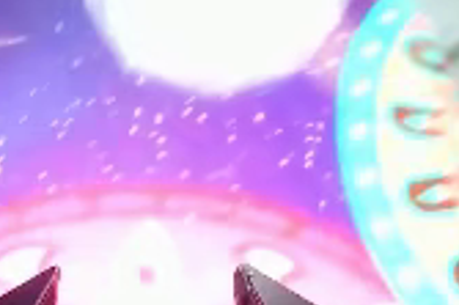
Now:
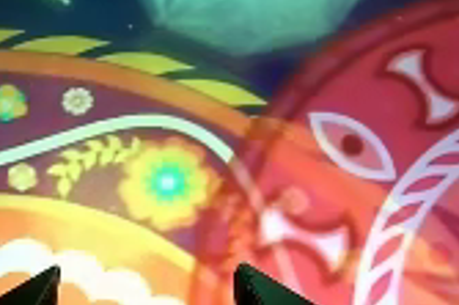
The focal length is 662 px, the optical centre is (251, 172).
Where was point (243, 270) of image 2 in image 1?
on the gripper
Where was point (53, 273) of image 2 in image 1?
on the gripper
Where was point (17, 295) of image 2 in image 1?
on the gripper
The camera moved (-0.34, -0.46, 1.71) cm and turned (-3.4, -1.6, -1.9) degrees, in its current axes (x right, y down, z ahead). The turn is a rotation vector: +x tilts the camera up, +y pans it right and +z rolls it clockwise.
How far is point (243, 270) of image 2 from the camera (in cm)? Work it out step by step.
Match in image 1: it moves with the camera, so can't triangulate
Depth by eye ≈ 16.0 cm
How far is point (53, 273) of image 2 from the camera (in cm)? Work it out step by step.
Match in image 1: it moves with the camera, so can't triangulate
Depth by eye ≈ 15.4 cm
